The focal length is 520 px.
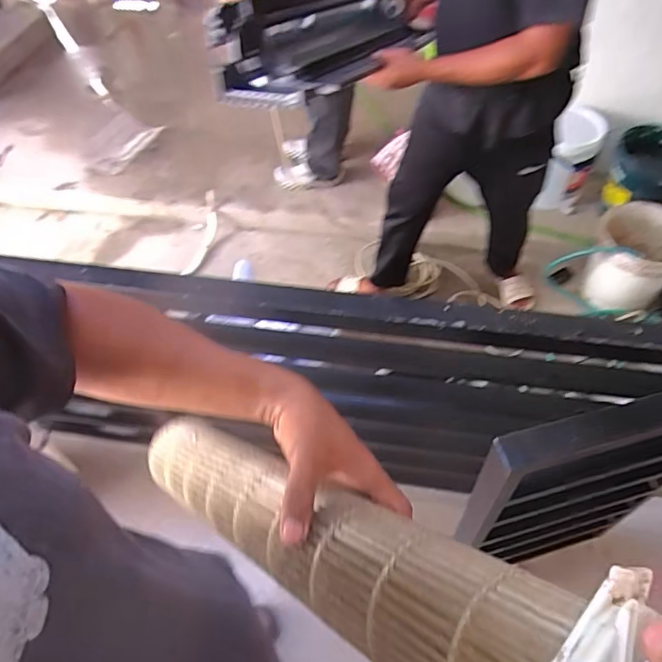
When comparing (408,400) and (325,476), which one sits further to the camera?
(408,400)

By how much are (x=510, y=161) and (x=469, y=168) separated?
123mm

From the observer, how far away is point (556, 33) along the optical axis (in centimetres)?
92.7

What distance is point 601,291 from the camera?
189.0cm

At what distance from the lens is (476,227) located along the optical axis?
2093 millimetres

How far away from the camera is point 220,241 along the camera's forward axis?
2.340m

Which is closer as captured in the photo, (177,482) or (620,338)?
(177,482)

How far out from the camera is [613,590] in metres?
0.246

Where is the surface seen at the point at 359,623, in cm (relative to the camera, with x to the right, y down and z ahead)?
(1.8, 18.5, 33.5)

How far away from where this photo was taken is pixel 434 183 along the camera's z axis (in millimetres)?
1529

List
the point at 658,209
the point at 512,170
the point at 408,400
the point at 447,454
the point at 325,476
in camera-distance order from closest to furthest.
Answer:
the point at 325,476, the point at 408,400, the point at 447,454, the point at 512,170, the point at 658,209

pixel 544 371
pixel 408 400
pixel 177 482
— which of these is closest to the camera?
pixel 177 482

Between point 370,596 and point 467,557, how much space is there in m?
0.066

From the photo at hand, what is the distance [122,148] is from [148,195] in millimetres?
403

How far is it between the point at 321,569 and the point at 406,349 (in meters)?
0.602

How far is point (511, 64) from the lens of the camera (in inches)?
40.08

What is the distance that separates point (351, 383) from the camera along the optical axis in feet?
3.431

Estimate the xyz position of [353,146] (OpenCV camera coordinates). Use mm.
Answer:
(117, -942, 2627)

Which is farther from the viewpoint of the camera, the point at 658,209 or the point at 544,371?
the point at 658,209

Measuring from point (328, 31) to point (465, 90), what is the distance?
372 mm

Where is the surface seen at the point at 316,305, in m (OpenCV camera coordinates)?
(-0.023, -0.042, 0.846)

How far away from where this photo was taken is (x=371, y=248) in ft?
7.324

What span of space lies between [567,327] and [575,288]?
143.9 centimetres
